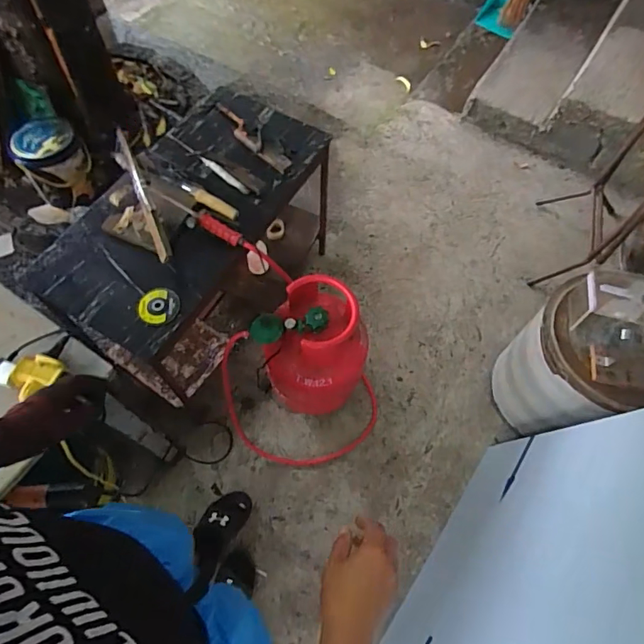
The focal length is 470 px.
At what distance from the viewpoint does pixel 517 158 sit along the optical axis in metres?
2.139

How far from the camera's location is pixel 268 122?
1392 millimetres

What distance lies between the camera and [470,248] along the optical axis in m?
1.923

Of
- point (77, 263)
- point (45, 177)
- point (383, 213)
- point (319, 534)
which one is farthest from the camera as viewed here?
point (383, 213)

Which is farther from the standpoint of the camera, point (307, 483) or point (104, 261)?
point (307, 483)

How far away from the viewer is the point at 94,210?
1.264 metres

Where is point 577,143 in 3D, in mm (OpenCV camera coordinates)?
(1102, -771, 2042)

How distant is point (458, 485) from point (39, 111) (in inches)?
76.95

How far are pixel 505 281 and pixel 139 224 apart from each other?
4.553ft

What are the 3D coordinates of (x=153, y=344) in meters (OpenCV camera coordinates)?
(-0.386, 0.051, 1.079)

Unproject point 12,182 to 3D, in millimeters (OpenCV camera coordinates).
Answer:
(-1212, -545, 1849)

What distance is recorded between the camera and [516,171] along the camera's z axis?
2.113 m

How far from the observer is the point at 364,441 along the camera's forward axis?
61.09 inches

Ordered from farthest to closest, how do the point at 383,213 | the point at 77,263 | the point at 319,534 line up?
the point at 383,213, the point at 319,534, the point at 77,263

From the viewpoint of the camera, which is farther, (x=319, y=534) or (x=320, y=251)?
(x=320, y=251)

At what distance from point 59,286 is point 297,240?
84.4cm

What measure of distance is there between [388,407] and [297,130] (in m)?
0.934

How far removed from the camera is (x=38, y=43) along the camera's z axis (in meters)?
1.505

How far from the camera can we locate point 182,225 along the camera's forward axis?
1.204 metres

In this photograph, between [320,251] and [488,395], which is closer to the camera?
[488,395]

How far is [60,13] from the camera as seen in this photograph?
1596 millimetres

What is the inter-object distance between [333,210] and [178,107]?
0.820 meters

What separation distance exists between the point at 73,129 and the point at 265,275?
0.891 meters
